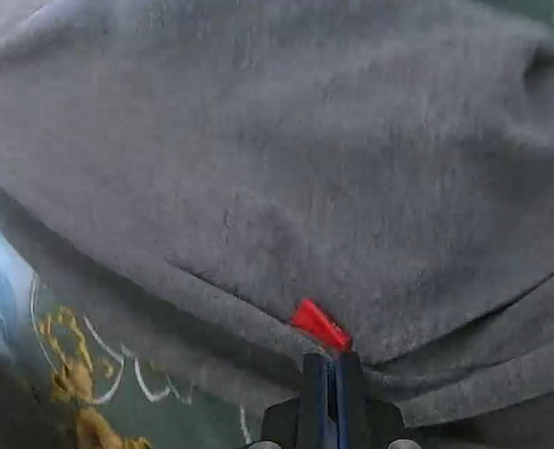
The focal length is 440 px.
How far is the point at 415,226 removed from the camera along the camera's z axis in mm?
132

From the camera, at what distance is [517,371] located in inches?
4.48

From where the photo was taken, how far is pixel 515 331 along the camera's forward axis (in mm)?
118

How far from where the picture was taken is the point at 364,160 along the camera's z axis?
14.1cm

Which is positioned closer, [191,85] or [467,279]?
[467,279]

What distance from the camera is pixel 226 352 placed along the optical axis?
0.480 feet

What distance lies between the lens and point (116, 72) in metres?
0.192

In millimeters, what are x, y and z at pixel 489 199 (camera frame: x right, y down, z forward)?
(67, -9, 127)

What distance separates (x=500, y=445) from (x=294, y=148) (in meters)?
0.128

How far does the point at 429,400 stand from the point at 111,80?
0.625 ft

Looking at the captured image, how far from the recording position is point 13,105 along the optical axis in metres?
0.206

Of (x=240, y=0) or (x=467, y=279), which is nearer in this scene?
(x=467, y=279)

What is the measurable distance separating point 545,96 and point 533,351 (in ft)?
0.297

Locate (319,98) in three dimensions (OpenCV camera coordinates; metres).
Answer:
(0.015, -0.045, 0.152)

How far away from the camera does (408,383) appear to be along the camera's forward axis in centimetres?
12.4

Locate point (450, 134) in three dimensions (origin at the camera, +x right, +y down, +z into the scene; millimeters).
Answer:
(55, -30, 130)

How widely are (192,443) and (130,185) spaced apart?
0.115 m

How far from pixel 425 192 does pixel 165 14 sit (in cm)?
14.5

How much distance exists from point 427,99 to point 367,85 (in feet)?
0.075

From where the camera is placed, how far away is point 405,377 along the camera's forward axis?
12.5 cm
